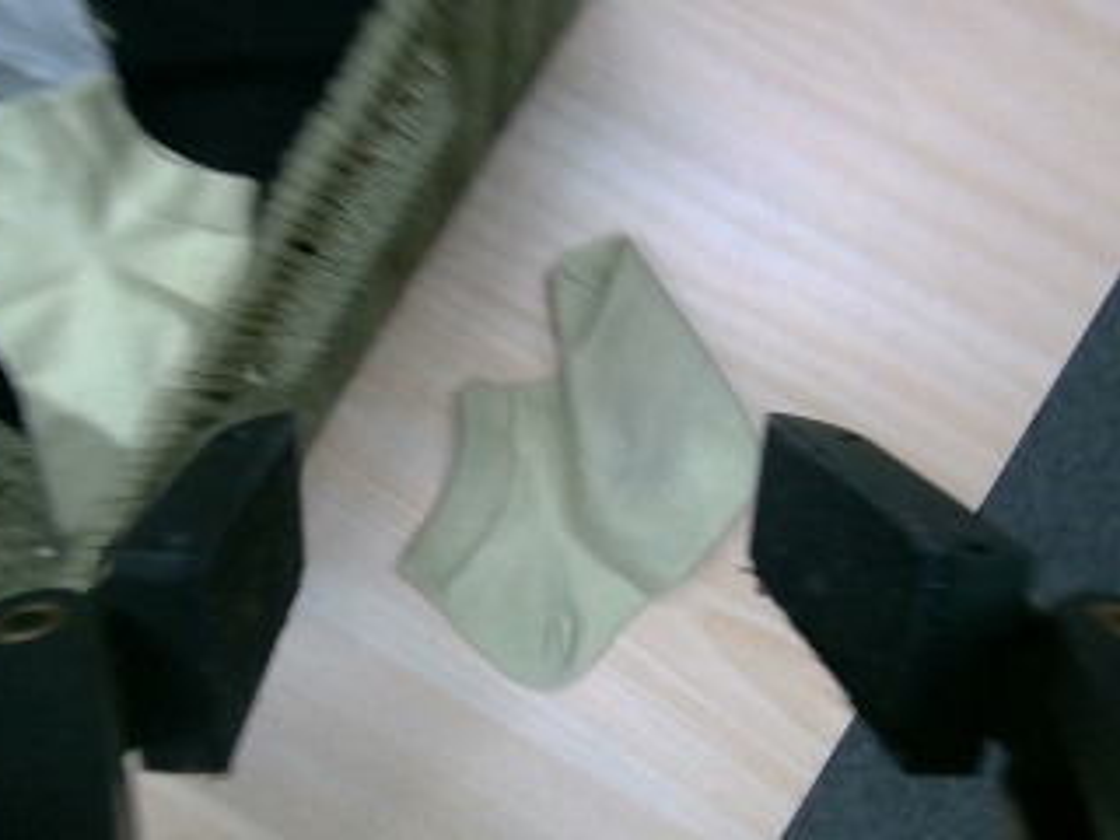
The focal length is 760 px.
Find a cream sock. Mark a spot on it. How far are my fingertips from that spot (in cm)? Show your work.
Where the fingertips would meet: at (524, 464), depth ≈ 11.2 cm
Cream sock: at (603, 481), depth ≈ 24.4 cm
Ahead = object depth - fingertip depth = 24.4 - 11.2 = 13.2 cm
Right of the fingertips ≈ 3.6 cm
Down from the fingertips ≈ 1.3 cm
Total distance = √(ahead² + right² + down²) = √(13.2² + 3.6² + 1.3²) = 13.7 cm
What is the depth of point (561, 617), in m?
0.246
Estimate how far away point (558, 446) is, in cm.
24.6
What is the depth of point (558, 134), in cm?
24.5
